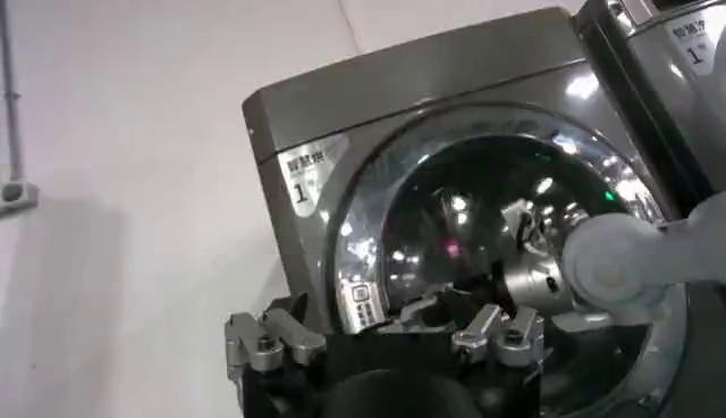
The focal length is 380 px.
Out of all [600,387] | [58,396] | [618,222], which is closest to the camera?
[618,222]

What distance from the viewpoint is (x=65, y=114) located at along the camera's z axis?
1.50 m

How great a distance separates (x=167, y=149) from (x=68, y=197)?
0.39 metres

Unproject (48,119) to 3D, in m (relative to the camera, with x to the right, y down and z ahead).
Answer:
(-1.269, -0.377, 1.492)

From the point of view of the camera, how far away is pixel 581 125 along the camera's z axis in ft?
2.14

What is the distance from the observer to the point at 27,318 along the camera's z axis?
4.130ft

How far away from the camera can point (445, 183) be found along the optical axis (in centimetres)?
65.4

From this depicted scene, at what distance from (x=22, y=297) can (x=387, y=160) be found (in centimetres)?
142.8

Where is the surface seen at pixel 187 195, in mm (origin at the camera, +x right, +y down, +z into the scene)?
(-666, -68, 1411)

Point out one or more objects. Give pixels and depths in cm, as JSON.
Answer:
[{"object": "door", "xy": [499, 193], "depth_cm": 66.9}]

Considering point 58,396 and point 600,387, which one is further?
point 58,396

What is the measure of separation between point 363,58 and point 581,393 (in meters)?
0.68

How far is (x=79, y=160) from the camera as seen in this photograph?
56.82 inches

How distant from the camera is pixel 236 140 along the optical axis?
4.890ft

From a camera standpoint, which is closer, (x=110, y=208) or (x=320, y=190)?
(x=320, y=190)

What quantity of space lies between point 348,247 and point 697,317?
599 millimetres

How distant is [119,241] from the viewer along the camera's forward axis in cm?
134.9

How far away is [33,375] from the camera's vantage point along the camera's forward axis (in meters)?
1.21
